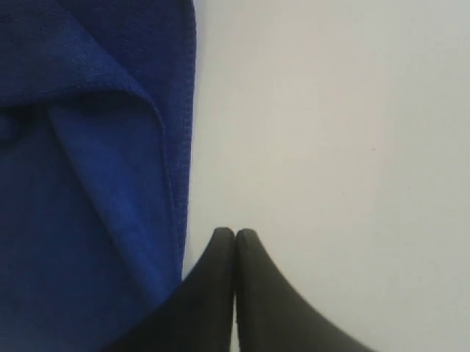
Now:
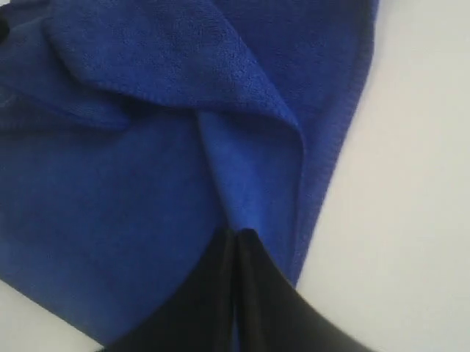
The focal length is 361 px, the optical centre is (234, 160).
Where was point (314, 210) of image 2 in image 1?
[184, 177]
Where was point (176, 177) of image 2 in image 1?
[46, 183]
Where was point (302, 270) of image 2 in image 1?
[188, 237]
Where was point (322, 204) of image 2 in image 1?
[190, 170]
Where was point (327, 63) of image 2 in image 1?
[158, 33]
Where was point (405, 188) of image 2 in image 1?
[257, 134]
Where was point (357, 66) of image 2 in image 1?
[186, 29]
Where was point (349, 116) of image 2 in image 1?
[192, 80]
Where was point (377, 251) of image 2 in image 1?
[248, 200]
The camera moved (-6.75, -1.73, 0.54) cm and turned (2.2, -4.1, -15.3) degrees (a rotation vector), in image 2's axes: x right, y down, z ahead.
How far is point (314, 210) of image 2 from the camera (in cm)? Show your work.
In image 1: (184, 177)
Lens distortion: small
With the camera's turn undone = (184, 177) rotated by (-2.2, 4.1, 15.3) degrees = (205, 180)
Parallax in x = 205 - 314 = -109 px
Pixels from centre = 205 - 234 = -29 px
Depth = (focal length × move right - pixels from centre × move ahead) / parallax = (361 × (-6.75) - (-29) × 0.54) / (-109) = (-2436.75 - (-15.66)) / (-109) = -2421.09 / (-109) = 22.2 cm
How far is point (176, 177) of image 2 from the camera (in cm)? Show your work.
In image 1: (46, 183)
Lens distortion: small
With the camera's turn undone = (46, 183) rotated by (-2.2, 4.1, 15.3) degrees = (76, 150)
Parallax in x = 76 - 176 = -100 px
Pixels from centre = 76 - 234 = -158 px
Depth = (focal length × move right - pixels from centre × move ahead) / parallax = (361 × (-6.75) - (-158) × 0.54) / (-100) = (-2436.75 - (-85.32)) / (-100) = -2351.43 / (-100) = 23.5 cm
